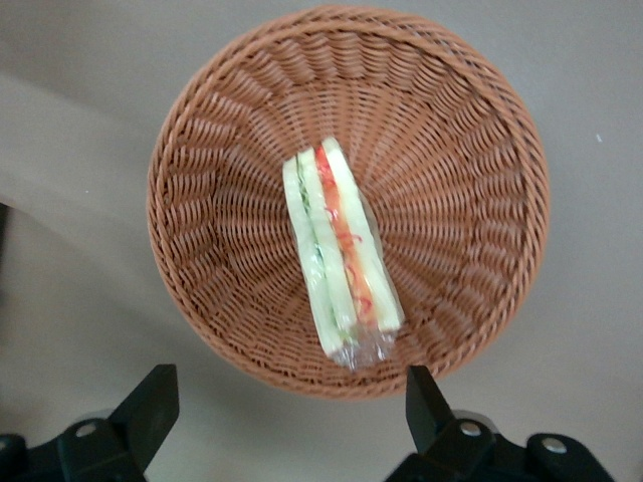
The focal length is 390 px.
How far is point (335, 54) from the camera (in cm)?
27.0
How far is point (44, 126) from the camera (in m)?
0.333
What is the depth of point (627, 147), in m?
0.305
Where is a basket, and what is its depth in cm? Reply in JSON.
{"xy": [436, 135], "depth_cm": 29.8}
